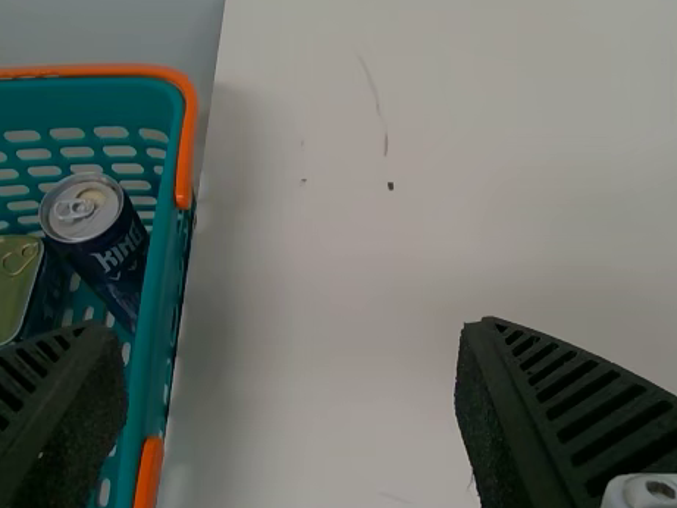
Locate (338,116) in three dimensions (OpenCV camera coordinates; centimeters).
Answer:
(0.0, -9.8, 41.7)

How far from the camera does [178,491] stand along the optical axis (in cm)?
29.1

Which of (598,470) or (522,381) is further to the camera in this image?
(522,381)

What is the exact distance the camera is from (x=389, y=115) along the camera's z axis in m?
0.416

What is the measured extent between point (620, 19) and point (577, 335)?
0.278 m

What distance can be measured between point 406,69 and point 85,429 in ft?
1.285

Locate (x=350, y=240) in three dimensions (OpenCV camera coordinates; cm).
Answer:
(0.7, -0.9, 36.5)

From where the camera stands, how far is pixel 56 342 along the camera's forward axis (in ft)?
0.347

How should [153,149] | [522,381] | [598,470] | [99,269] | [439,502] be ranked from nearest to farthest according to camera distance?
[598,470] → [522,381] → [439,502] → [99,269] → [153,149]

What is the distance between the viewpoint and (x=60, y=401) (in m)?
0.090

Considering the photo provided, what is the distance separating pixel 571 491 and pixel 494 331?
4.2 centimetres

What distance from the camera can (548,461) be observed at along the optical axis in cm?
8.0

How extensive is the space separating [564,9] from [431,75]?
132 millimetres

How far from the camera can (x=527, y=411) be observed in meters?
0.090

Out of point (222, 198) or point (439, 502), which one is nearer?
point (439, 502)

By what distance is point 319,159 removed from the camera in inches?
15.68

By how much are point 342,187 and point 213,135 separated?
0.338 feet

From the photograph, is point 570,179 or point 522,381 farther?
point 570,179

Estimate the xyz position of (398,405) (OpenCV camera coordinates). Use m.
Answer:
(0.033, 0.084, 0.312)

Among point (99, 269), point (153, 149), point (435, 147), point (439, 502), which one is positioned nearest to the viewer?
point (439, 502)

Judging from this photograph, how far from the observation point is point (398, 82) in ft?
1.416

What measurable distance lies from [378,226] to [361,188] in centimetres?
3.1

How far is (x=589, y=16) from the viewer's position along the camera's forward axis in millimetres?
462
